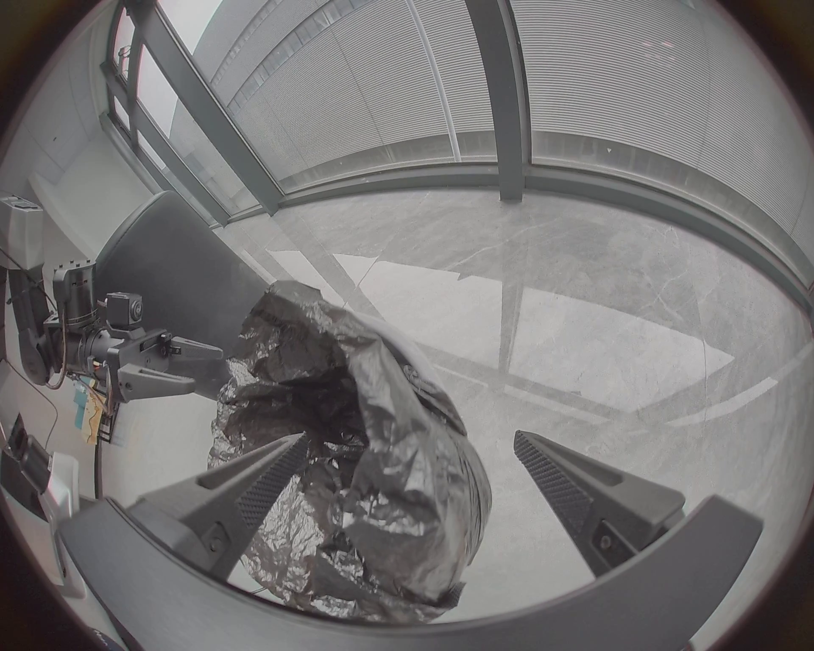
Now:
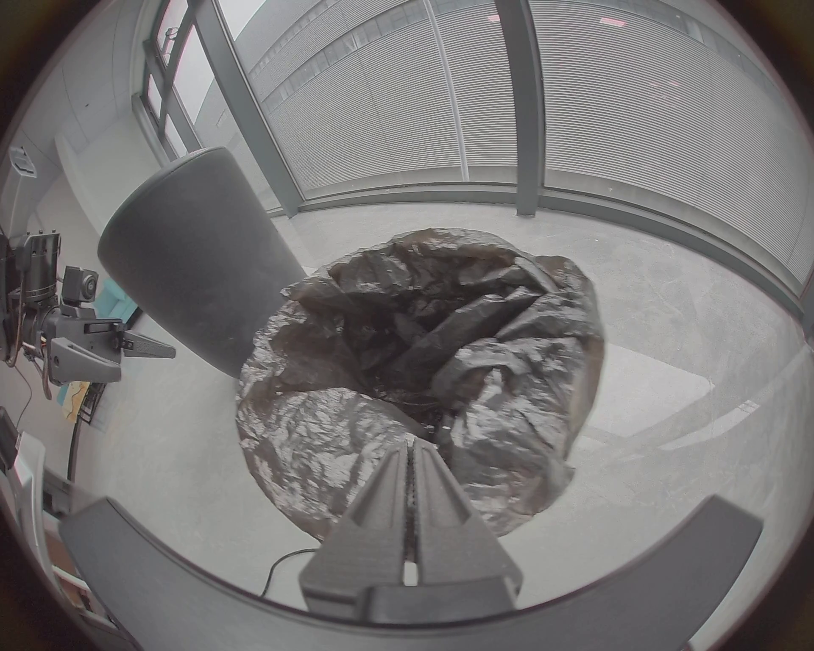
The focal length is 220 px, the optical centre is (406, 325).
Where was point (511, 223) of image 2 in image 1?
[494, 212]
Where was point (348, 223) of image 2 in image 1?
[326, 219]
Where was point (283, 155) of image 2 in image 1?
[256, 152]
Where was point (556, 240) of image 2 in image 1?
[544, 231]
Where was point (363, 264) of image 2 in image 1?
[289, 346]
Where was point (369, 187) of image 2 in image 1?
[346, 177]
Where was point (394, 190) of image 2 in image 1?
[371, 179]
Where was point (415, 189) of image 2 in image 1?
[392, 175]
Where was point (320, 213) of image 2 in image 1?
[300, 209]
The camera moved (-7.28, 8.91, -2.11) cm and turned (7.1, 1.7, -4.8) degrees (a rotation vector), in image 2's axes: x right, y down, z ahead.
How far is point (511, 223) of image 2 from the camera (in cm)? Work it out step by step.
Same point in image 1: (494, 212)
Lens distortion: too large to triangulate
Estimated depth ≈ 59.1 cm
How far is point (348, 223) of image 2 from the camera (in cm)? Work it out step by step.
Same point in image 1: (326, 219)
Lens distortion: too large to triangulate
Estimated depth ≈ 92.8 cm
